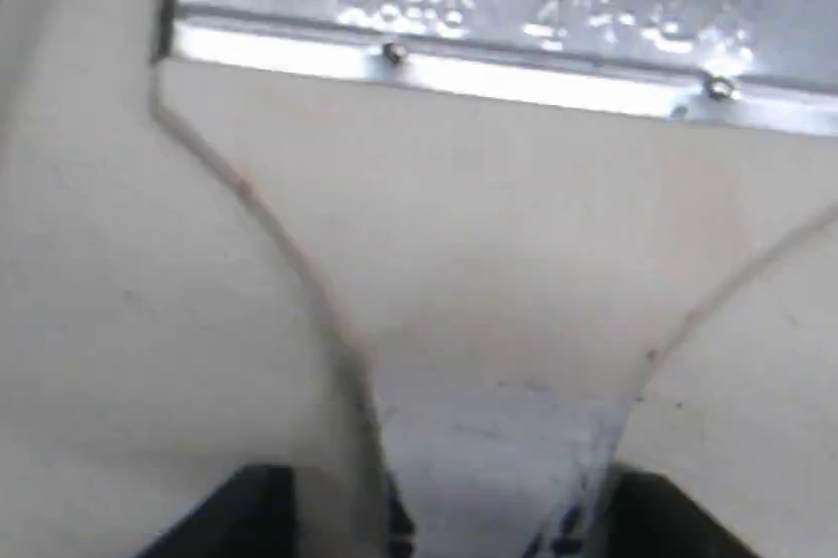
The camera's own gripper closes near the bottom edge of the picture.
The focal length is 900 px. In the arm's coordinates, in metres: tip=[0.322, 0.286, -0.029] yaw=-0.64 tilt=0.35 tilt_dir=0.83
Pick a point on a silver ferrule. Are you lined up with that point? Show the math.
Silver ferrule: at (534, 50)
Spot straight below the gripper: (450, 539)
Error right in the image ≈ 0.009 m
Error up in the image ≈ 0.064 m
Image right, in the arm's axes = (cos(yaw), sin(yaw)) = (cos(-0.64), sin(-0.64)) = (0.802, -0.597)
Image up, in the arm's axes = (-sin(yaw), cos(yaw)) = (0.597, 0.802)
Move = error right × image right + error up × image up = 0.009 × (0.802, -0.597) + 0.064 × (0.597, 0.802) = (0.045, 0.046) m
New position = tip + move = (0.322, 0.286) + (0.045, 0.046) = (0.367, 0.332) m
Length of the move = √(0.045² + 0.046²) = 0.064 m
Lined up (within 0.02 m)? 0.064 ≥ 0.02, so no
